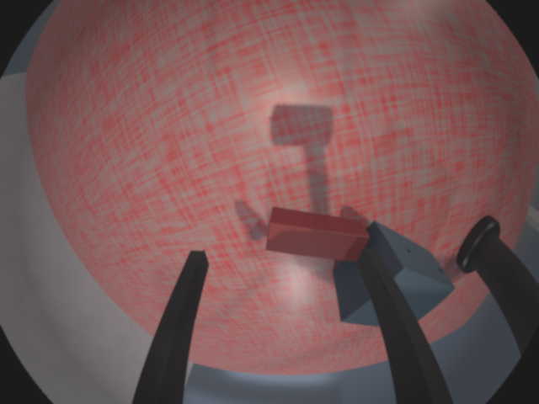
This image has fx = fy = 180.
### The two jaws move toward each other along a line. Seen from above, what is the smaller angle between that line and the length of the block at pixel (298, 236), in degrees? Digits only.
6

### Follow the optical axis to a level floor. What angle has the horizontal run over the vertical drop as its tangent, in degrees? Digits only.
27

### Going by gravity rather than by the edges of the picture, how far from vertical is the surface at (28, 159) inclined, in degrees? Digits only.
0

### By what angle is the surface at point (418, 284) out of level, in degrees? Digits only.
0

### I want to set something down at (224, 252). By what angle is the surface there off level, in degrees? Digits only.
0

